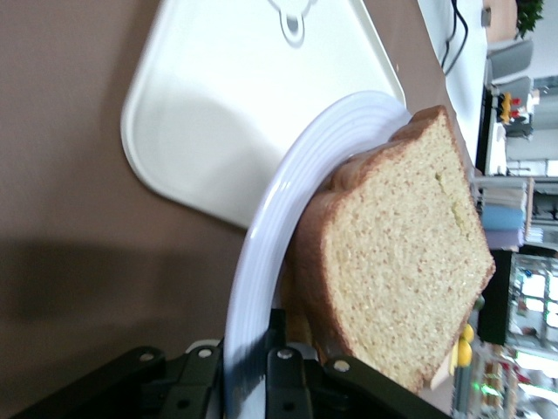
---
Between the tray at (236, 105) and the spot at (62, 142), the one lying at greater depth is the tray at (236, 105).
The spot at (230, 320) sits 5 inches from the camera.
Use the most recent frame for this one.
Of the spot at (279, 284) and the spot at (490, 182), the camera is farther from the spot at (490, 182).
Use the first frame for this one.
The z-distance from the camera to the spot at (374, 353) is 6 inches.
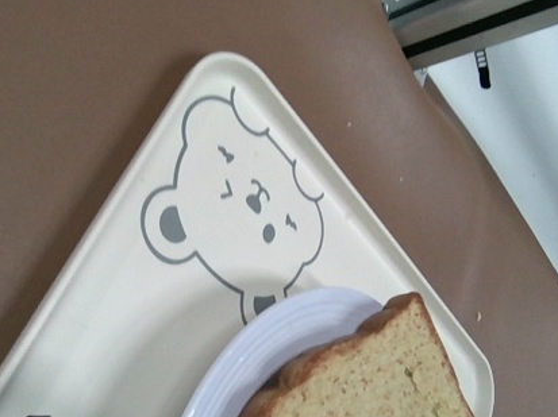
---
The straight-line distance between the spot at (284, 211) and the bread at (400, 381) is 4 inches.
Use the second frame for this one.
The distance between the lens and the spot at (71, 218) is 8 inches.
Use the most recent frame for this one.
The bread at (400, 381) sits 10 inches from the camera.
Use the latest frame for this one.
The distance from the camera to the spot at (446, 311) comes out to 16 inches.
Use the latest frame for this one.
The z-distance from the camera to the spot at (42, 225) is 8 inches.
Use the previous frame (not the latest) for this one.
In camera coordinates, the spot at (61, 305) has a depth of 6 inches.
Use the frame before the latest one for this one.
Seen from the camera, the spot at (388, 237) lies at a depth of 6 inches.
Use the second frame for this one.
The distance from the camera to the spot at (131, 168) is 9 inches.
